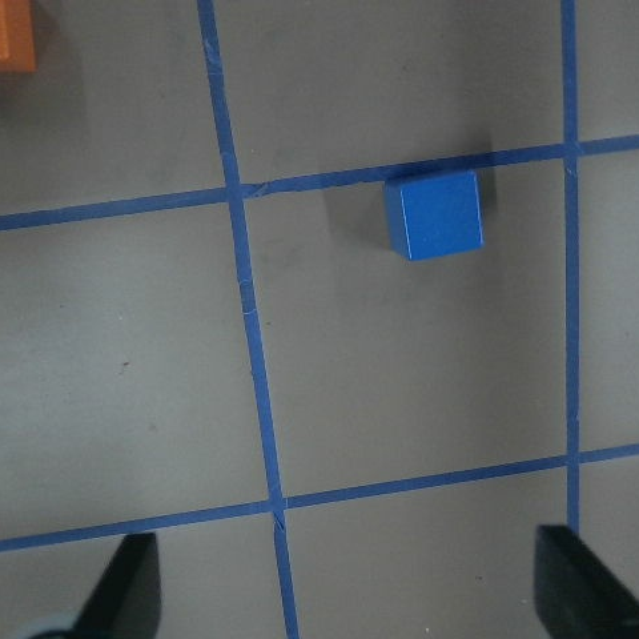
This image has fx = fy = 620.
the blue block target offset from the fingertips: right: 7.1 cm, then up: 10.6 cm, then forward: 23.4 cm
